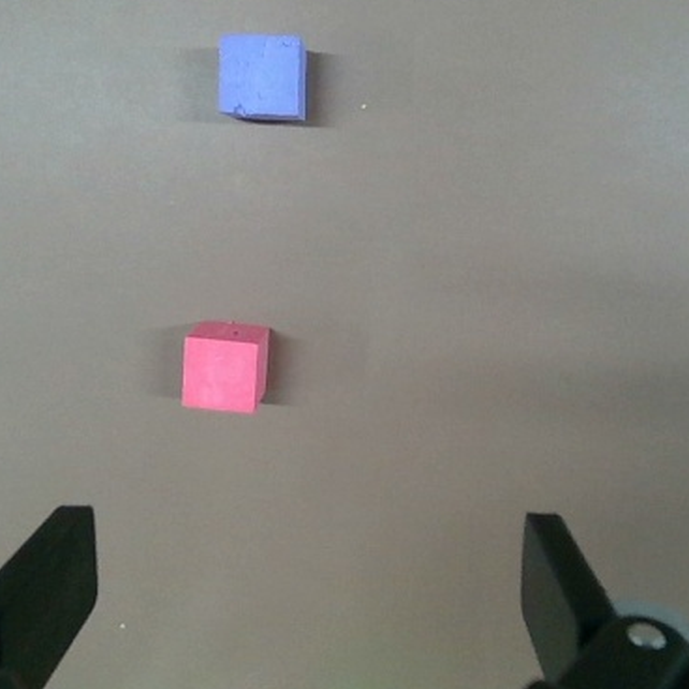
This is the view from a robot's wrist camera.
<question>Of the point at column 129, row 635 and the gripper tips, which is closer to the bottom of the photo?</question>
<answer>The point at column 129, row 635 is closer to the bottom edge than the gripper tips.</answer>
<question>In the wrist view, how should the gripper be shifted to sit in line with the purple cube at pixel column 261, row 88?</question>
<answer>Move 6.2 cm left and 17.2 cm up.</answer>
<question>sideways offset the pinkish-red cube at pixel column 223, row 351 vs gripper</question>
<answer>About 9.6 cm left, I think.</answer>
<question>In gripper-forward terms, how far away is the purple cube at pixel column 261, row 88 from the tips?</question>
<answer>Still 40.4 cm.</answer>
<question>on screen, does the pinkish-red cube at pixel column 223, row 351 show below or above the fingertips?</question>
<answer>The pinkish-red cube at pixel column 223, row 351 appears above the fingertips in the camera image.</answer>
